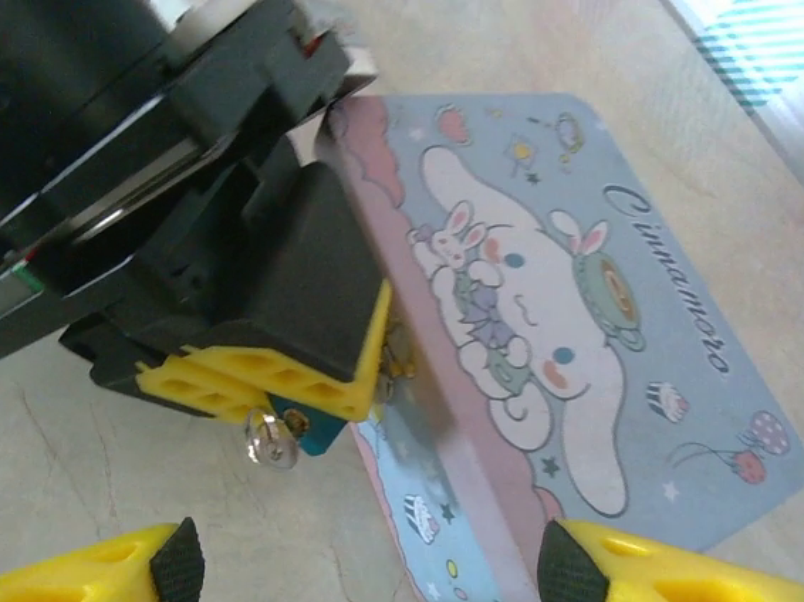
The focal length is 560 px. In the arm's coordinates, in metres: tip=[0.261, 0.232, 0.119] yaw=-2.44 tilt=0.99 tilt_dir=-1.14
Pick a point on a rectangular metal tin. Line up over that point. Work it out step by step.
Rectangular metal tin: pixel (580, 341)
Going straight down, the gripper lands at: (243, 592)
Offset right in the picture ~ 0.086 m
Offset up in the picture ~ 0.070 m
Picture right, in the arm's axes = (cos(yaw), sin(yaw)) = (cos(-2.44), sin(-2.44)) = (-0.764, -0.645)
Picture up, in the arm's axes = (-sin(yaw), cos(yaw)) = (0.645, -0.764)
Move = offset right * picture right + offset up * picture up = 0.086 * (-0.764, -0.645) + 0.070 * (0.645, -0.764) = (-0.021, -0.109) m
Target = tip + move = (0.261, 0.232) + (-0.021, -0.109) = (0.240, 0.123) m
Distance to move = sqrt((-0.021)**2 + (-0.109)**2) = 0.111 m
Lined up to begin with (within 0.02 m)? 0.111 >= 0.02, so no
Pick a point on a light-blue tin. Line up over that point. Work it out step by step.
Light-blue tin: pixel (651, 426)
Going straight down, the gripper lands at: (243, 592)
Offset right in the picture ~ 0.107 m
Offset up in the picture ~ 0.044 m
Picture right, in the arm's axes = (cos(yaw), sin(yaw)) = (cos(-2.44), sin(-2.44)) = (-0.764, -0.645)
Picture up, in the arm's axes = (-sin(yaw), cos(yaw)) = (0.645, -0.764)
Move = offset right * picture right + offset up * picture up = 0.107 * (-0.764, -0.645) + 0.044 * (0.645, -0.764) = (-0.053, -0.103) m
Target = tip + move = (0.261, 0.232) + (-0.053, -0.103) = (0.208, 0.129) m
Distance to move = sqrt((-0.053)**2 + (-0.103)**2) = 0.116 m
Lined up to begin with (within 0.02 m)? 0.116 >= 0.02, so no
